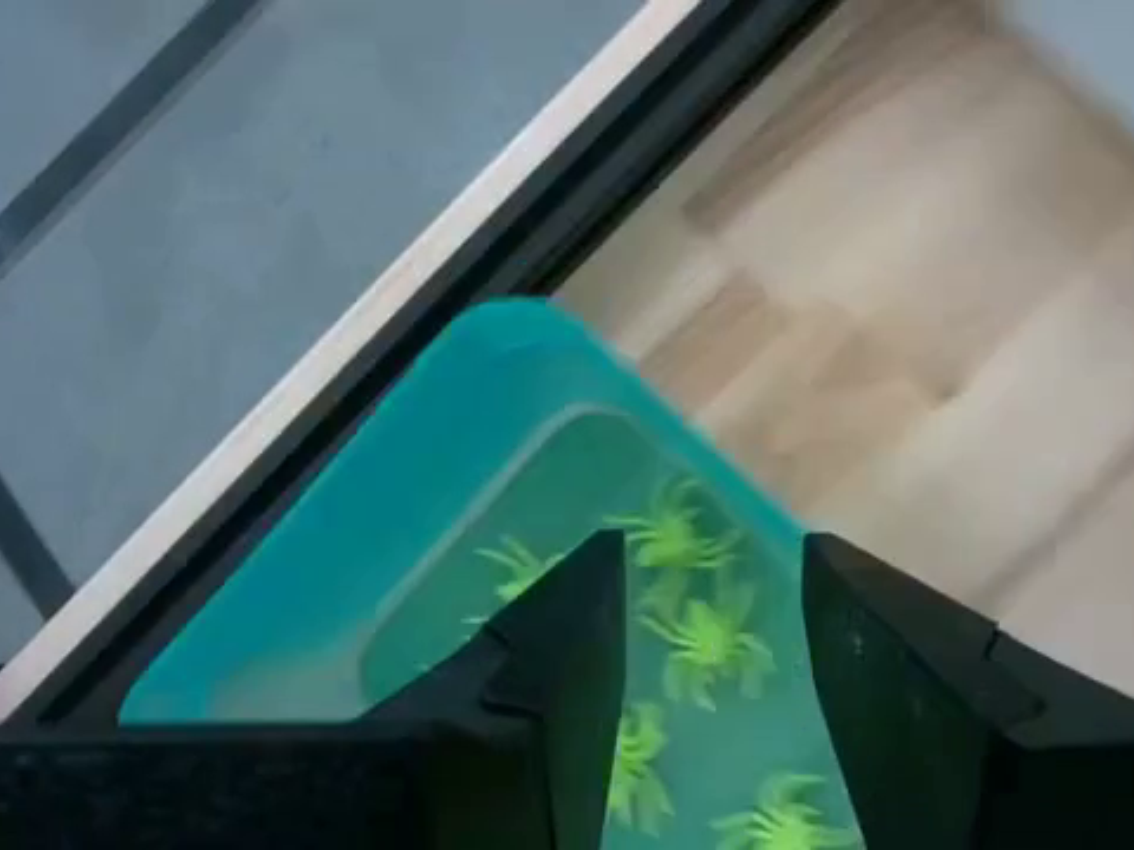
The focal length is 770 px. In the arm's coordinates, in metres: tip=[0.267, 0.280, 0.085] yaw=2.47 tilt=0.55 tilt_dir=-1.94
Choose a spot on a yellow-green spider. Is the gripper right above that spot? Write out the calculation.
Yellow-green spider: at (717, 652)
Where the gripper would land: (751, 565)
Error right in the image ≈ -0.010 m
Error up in the image ≈ -0.022 m
Image right, in the arm's axes = (cos(yaw), sin(yaw)) = (cos(2.47), sin(2.47)) = (-0.783, 0.622)
Image up, in the arm's axes = (-sin(yaw), cos(yaw)) = (-0.622, -0.783)
Move = error right × image right + error up × image up = -0.010 × (-0.783, 0.622) + (-0.022) × (-0.622, -0.783) = (0.022, 0.011) m
Goal = tip + move = (0.267, 0.280) + (0.022, 0.011) = (0.289, 0.291) m
Distance to move = √(0.022² + 0.011²) = 0.025 m
Lined up (within 0.02 m)? 0.025 ≥ 0.02, so no
